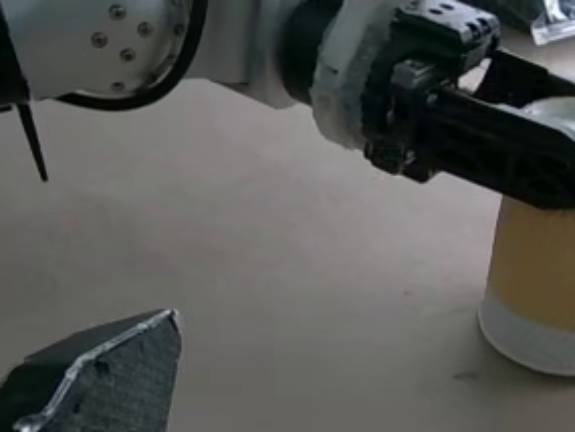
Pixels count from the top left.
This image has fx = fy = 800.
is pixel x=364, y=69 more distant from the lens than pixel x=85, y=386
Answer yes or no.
yes

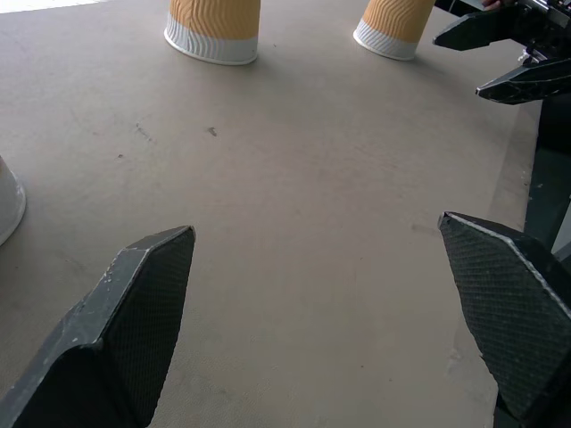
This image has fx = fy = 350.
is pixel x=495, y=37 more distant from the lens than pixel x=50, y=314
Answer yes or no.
yes

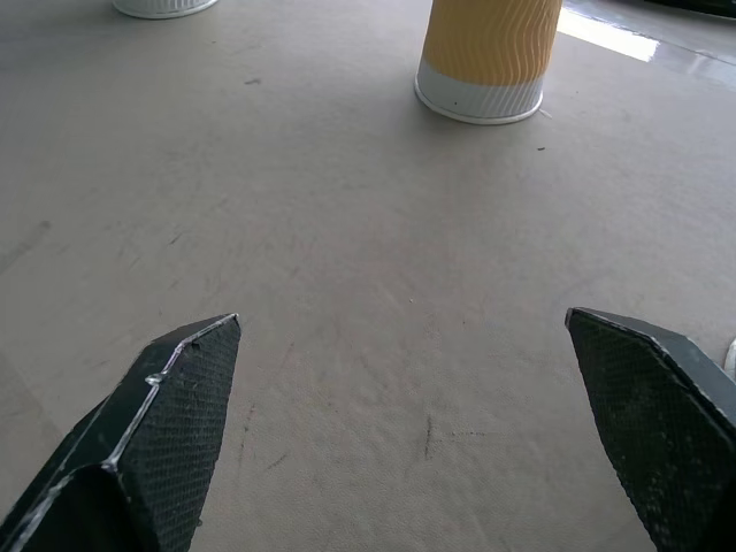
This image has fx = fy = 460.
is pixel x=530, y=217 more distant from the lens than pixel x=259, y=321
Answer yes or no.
yes

